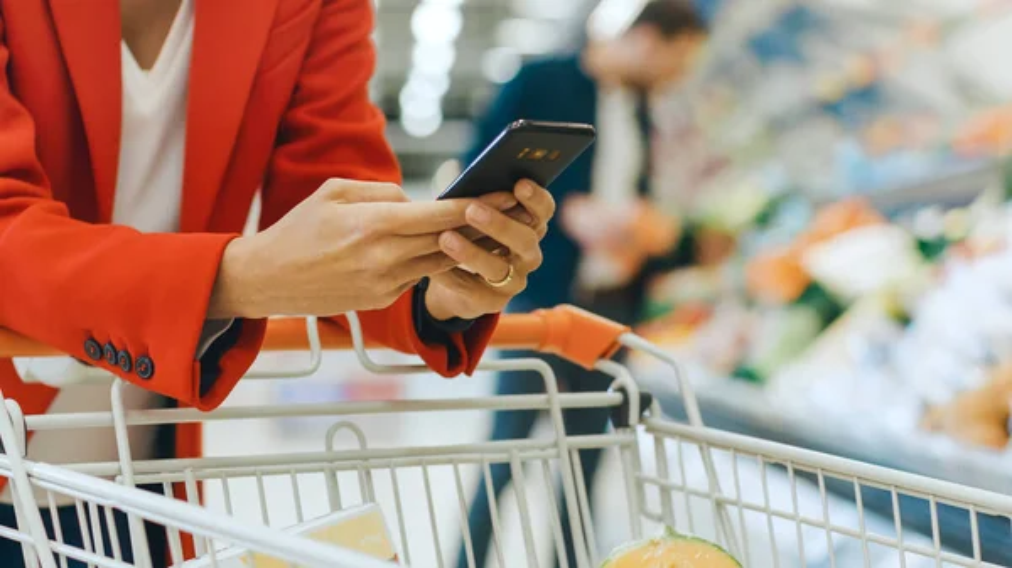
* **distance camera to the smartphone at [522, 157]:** 130 cm
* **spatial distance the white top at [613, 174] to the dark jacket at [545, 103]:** 48 cm
